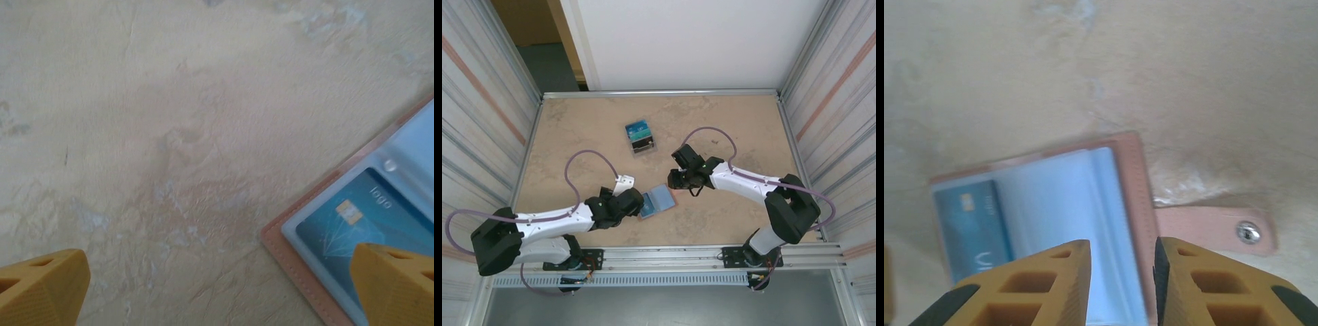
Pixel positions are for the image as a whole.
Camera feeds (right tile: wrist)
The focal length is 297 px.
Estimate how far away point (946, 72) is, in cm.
19.9
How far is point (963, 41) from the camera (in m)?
0.19
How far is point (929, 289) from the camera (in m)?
0.23
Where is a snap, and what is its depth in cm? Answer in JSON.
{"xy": [1248, 231], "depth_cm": 14.0}
